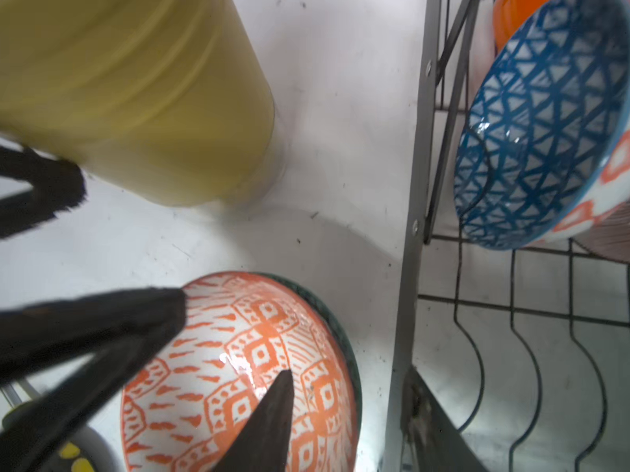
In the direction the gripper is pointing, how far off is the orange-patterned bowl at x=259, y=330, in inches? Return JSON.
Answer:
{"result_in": 2.2}
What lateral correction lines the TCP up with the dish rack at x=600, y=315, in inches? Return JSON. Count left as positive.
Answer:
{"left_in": -6.6}
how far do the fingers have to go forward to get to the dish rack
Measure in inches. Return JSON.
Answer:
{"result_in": 2.8}
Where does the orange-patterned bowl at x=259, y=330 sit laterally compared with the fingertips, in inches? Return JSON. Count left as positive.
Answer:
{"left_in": 2.0}
